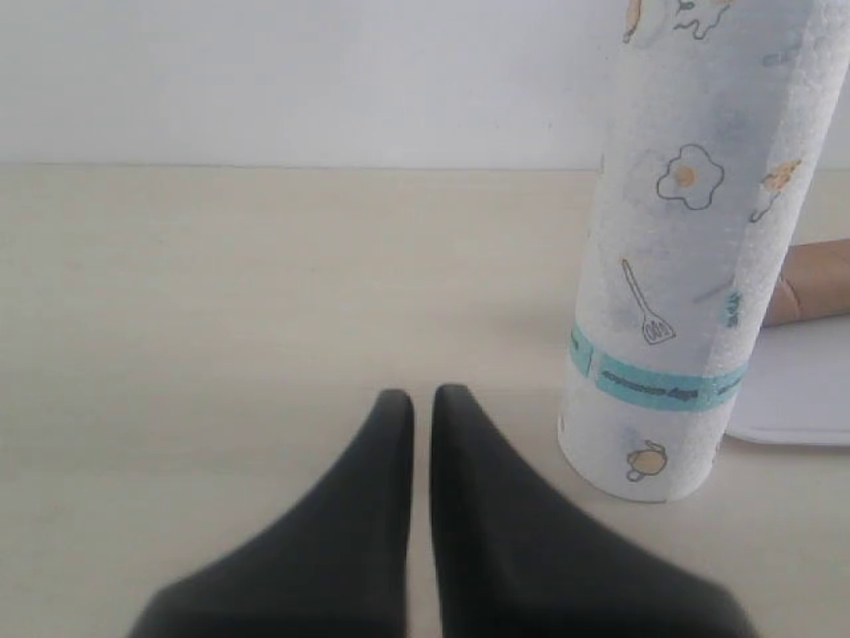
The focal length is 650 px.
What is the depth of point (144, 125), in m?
0.657
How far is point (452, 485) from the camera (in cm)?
8.8
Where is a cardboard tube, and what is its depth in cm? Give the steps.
Pixel: (813, 286)
Edges: (802, 246), (811, 319)
Span in pixels = sqrt((811 - 802)^2 + (319 - 246)^2) = 74 px
True span ≈ 5.0 cm
Distance from the camera = focal length * true span / span in pixels = 650 * 5.0 / 74 = 43.9 cm
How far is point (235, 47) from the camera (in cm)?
61.5
